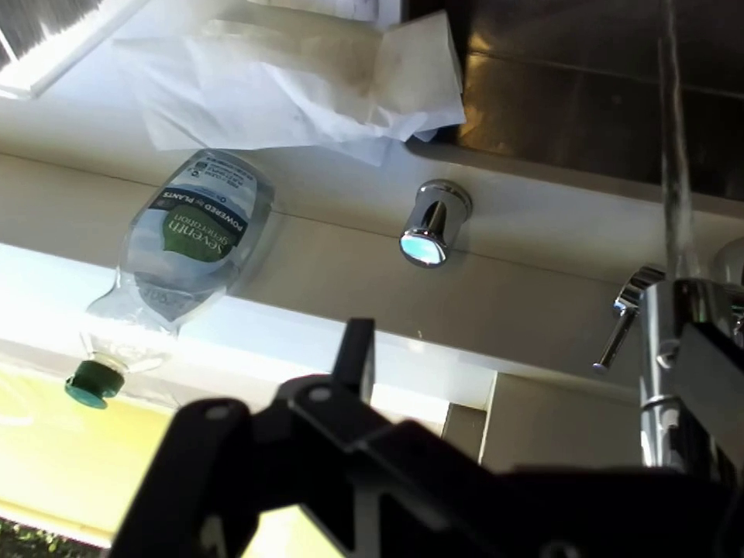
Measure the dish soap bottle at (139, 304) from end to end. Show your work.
Actual size ≈ 22.4 cm
Opposite edges: (67, 393), (252, 166)
Size in the image = √((252 - 67)² + (393 - 166)²) = 293 px
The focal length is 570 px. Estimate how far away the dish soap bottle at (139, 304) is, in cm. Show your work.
Depth = focal length × actual size / size in the image = 570 × 22.4 / 293 = 43.6 cm
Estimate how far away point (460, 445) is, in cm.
51.5
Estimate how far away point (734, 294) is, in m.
0.396
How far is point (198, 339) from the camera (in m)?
0.559
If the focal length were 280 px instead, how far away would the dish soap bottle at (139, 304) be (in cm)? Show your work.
Depth = focal length × actual size / size in the image = 280 × 22.4 / 293 = 21.4 cm
